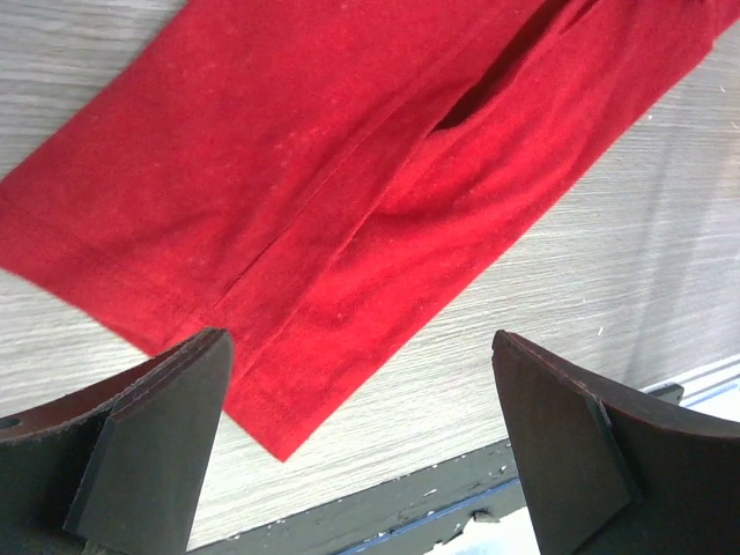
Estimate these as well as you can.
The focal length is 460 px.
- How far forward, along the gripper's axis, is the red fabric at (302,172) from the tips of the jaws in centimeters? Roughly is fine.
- It's 11 cm.
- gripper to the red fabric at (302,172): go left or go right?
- I'm going with left.
